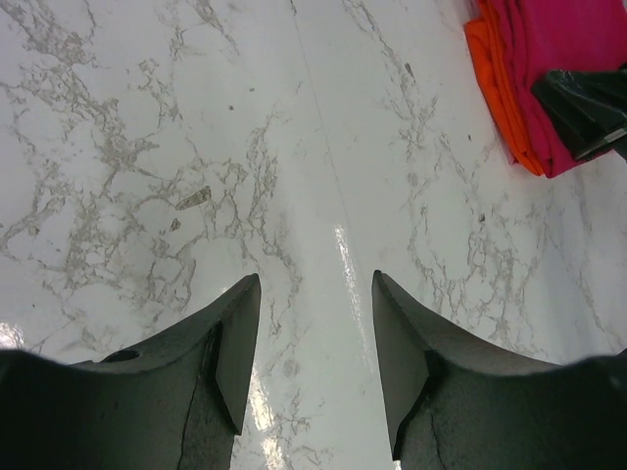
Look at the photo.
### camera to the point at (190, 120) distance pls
25.5 centimetres.

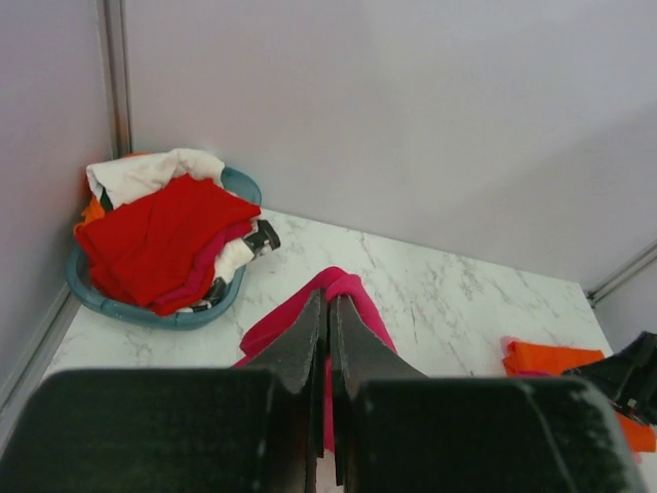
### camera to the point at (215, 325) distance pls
67.3 centimetres.

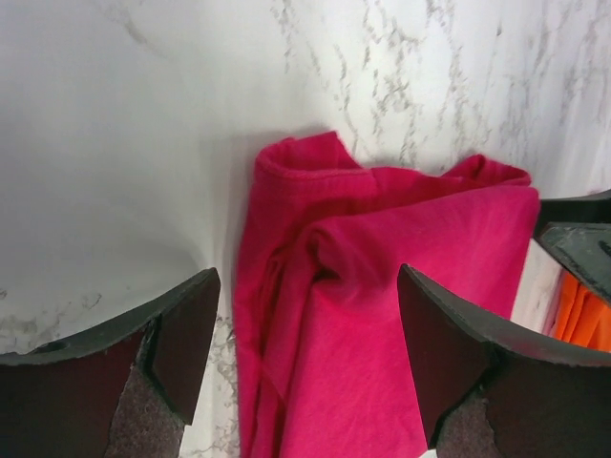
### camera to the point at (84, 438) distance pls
6.6 centimetres.

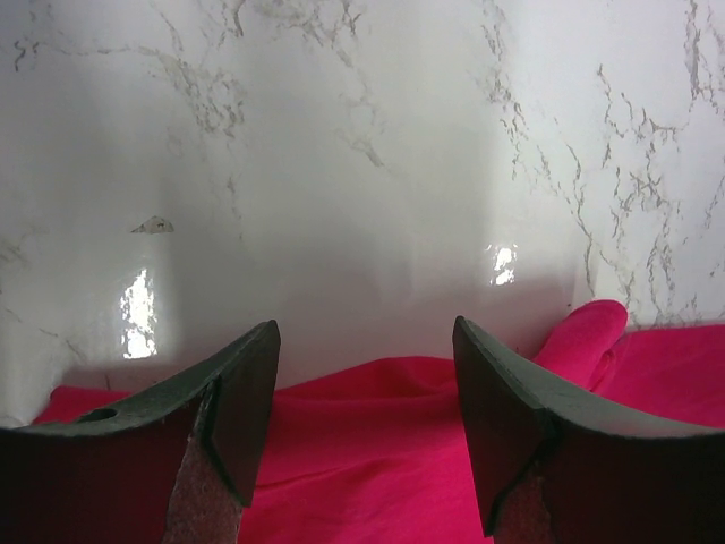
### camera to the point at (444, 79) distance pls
15.8 centimetres.

